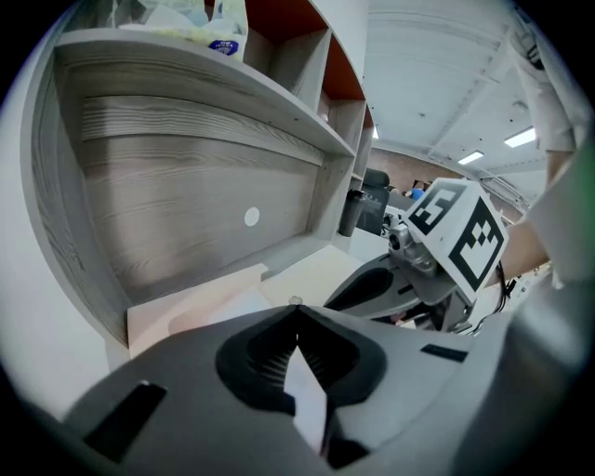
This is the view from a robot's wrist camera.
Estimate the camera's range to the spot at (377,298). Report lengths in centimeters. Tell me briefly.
The spot at (377,298) sits 11.3 cm from the camera.
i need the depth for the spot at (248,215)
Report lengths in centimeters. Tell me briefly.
The camera depth at the spot at (248,215) is 33.6 cm.
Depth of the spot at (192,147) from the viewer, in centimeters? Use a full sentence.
The estimated depth of the spot at (192,147) from the camera is 17.3 cm.
